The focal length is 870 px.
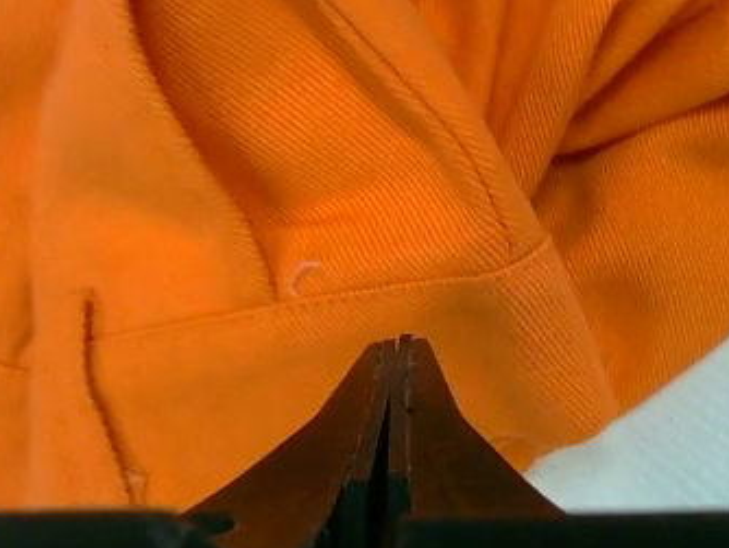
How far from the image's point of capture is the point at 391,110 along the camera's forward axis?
0.144 m

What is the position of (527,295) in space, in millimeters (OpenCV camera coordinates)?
(29, 4, 151)

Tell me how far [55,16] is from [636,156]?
14.3 centimetres

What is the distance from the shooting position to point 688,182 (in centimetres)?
19.1

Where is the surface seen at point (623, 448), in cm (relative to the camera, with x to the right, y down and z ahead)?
(6.6, 4.5, 21.8)

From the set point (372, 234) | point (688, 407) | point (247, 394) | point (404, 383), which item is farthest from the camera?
point (688, 407)

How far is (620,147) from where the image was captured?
0.197 m

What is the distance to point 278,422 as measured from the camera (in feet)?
0.605

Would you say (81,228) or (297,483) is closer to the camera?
(297,483)

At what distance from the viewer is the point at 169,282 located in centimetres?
18.2

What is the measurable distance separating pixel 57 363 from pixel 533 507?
145mm

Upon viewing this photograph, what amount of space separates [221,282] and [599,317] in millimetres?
88

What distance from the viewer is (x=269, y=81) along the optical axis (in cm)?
15.0

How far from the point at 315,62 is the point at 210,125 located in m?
0.024

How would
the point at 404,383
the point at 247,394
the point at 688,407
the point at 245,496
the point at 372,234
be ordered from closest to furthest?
the point at 245,496 → the point at 404,383 → the point at 372,234 → the point at 247,394 → the point at 688,407

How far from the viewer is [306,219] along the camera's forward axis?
0.164m

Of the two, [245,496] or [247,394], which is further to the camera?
[247,394]

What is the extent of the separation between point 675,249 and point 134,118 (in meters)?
0.120

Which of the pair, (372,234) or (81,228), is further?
(81,228)

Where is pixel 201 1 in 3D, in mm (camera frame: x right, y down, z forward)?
(-27, -46, 145)

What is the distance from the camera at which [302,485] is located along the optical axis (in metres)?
0.087

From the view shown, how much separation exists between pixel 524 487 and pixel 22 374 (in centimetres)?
18.2

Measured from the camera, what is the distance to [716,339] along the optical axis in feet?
0.659
